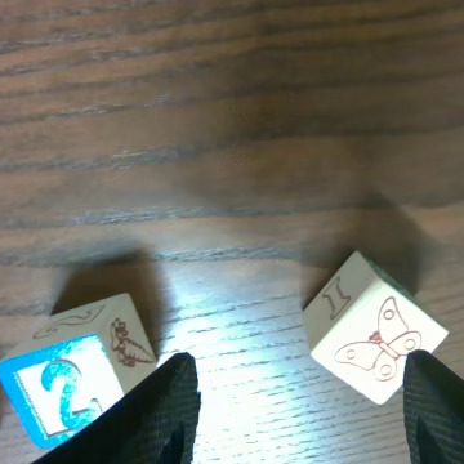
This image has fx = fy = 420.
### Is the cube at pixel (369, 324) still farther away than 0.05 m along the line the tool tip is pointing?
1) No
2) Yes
1)

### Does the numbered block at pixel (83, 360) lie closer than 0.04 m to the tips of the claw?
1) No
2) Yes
1)

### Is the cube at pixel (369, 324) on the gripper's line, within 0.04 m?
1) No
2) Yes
2)

